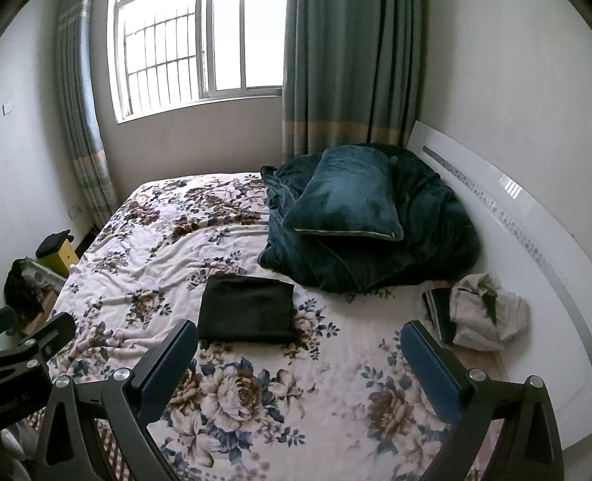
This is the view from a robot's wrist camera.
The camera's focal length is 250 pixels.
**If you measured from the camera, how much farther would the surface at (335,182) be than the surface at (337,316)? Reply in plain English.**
From the viewpoint, the surface at (335,182) is farther than the surface at (337,316) by approximately 119 millimeters.

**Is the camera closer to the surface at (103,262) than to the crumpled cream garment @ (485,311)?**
no

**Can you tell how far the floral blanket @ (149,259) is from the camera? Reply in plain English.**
The distance between the lens and the floral blanket @ (149,259) is 870 millimeters.

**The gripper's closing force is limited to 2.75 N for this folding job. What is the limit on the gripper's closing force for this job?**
The closing force is limited to 2.75 N.

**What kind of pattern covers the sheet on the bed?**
It has a floral pattern of large blooms and leaves on a pale background.

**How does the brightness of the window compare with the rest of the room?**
The window is very bright and washed out, while the rest of the room is dimmer.

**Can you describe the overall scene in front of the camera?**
The view shows a bedroom with a large bed pushed near a curtained window with bars outside. Bedding, a pillow and some folded or crumpled cloth items lie on the bed, and black gripper parts are visible at the bottom of the picture.

